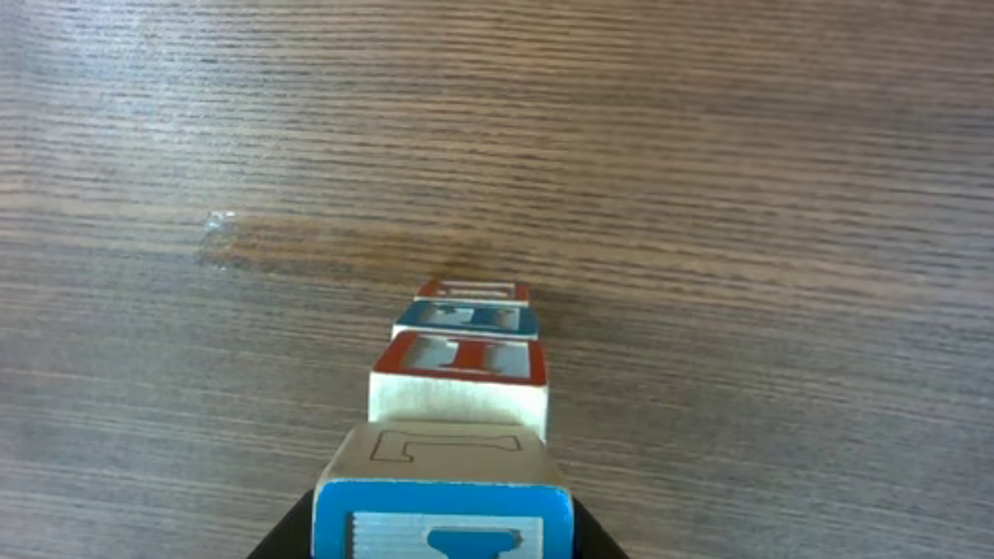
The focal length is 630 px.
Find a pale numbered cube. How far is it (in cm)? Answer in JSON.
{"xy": [444, 515], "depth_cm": 7.4}
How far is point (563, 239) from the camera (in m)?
0.184
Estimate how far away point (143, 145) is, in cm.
19.4
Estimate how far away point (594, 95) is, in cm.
17.6
